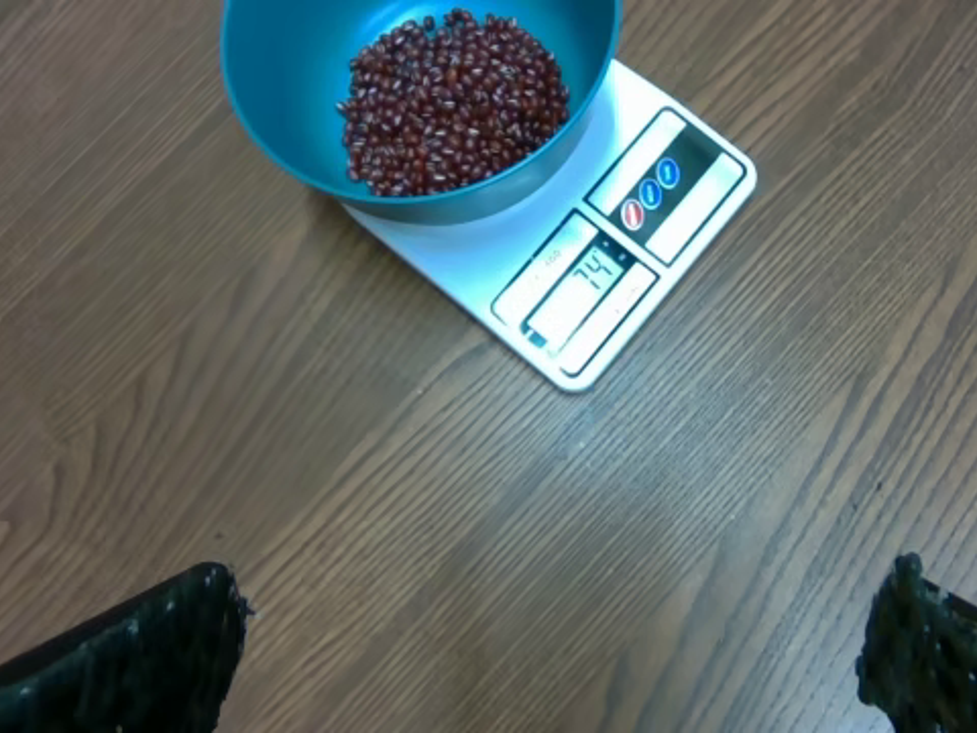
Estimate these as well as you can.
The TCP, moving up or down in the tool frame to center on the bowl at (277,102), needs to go 1.9 inches up.
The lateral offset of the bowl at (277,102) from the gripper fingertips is 5.1 inches to the left.
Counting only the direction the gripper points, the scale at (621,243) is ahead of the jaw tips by 10.0 inches.
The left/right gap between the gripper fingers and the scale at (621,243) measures 1.1 inches to the right.
